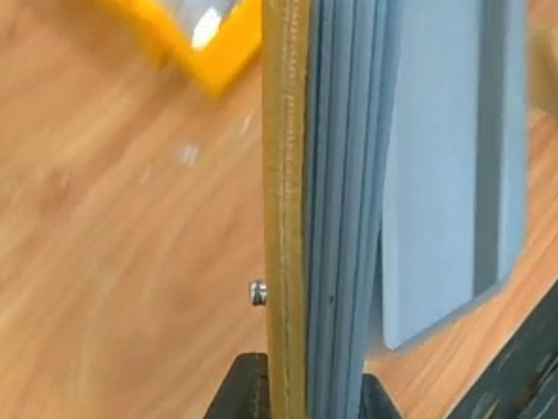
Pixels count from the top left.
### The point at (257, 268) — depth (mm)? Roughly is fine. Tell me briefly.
The camera is 493 millimeters from the point at (257, 268).

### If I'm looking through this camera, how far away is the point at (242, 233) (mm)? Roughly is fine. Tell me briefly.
It's roughly 501 millimeters from the lens.

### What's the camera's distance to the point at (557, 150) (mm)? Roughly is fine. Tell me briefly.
Looks like 508 millimeters.

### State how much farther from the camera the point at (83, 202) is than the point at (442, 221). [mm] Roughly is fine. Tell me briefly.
Something like 339 millimeters.

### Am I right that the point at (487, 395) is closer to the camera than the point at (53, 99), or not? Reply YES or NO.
YES

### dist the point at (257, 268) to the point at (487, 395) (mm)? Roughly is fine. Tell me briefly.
They're about 155 millimeters apart.

